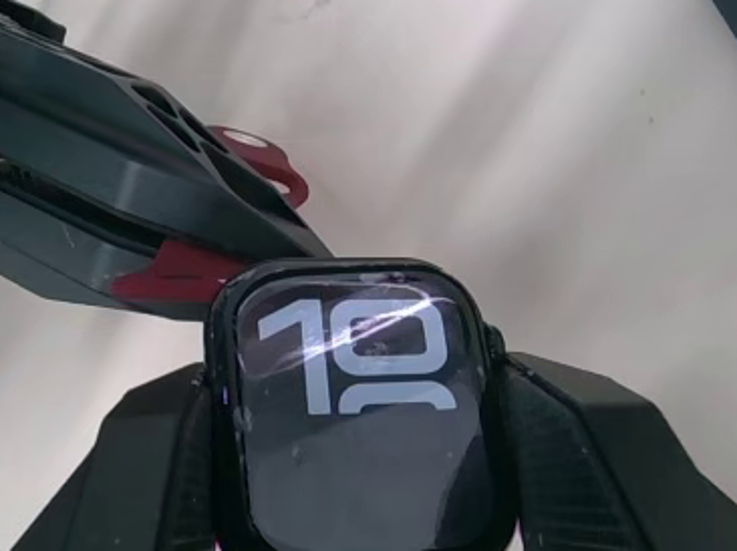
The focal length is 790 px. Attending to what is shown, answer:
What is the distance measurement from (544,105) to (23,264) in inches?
3.77

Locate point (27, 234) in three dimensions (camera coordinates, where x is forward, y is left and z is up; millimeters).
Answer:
(104, 46, 6)

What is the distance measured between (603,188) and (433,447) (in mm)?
66

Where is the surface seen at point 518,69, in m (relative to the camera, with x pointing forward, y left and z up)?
(0.155, -0.028, 0.039)

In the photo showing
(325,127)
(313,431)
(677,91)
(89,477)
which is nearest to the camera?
(89,477)

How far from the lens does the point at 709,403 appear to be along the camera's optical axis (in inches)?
4.91

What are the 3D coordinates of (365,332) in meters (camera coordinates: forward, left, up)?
(0.097, 0.001, -0.007)

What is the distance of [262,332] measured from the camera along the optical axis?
95 mm

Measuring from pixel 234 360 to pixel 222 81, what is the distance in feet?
0.41

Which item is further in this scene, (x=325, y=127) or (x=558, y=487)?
(x=325, y=127)

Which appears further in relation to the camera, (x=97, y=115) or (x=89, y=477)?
(x=97, y=115)

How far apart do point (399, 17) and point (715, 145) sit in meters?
0.07

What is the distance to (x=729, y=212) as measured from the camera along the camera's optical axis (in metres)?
0.13

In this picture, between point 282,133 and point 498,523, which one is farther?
point 282,133

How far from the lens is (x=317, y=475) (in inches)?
3.55

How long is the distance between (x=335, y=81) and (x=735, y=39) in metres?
0.08

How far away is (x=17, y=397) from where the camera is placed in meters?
0.22

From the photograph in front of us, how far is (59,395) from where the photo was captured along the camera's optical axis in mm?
208

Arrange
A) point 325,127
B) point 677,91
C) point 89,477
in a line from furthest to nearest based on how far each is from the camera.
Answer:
point 325,127
point 677,91
point 89,477

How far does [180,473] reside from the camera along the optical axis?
0.232 feet

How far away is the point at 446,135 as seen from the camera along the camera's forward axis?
0.530 ft

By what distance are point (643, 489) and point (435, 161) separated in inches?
3.98

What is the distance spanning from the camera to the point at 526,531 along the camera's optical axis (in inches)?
3.70
